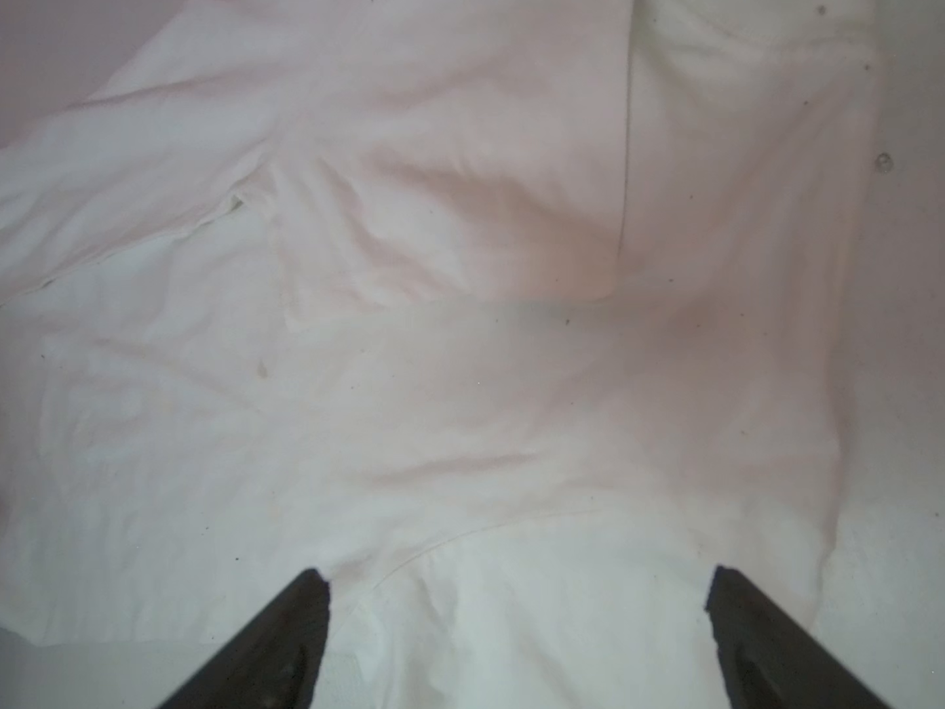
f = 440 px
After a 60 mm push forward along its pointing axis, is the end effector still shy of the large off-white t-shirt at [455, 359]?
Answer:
yes
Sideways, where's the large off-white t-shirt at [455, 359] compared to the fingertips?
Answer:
Something like 0.025 m to the left.
